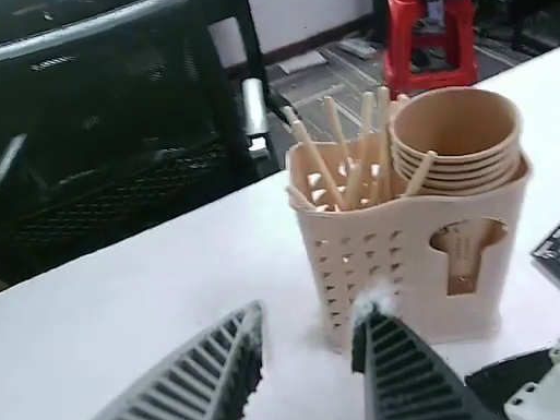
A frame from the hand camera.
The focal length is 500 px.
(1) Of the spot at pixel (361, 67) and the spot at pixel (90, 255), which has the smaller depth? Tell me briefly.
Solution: The spot at pixel (90, 255), by the look of it.
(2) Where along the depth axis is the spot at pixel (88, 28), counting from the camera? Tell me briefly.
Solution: It's 561 millimeters away.
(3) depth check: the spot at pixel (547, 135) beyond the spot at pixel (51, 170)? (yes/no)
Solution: no
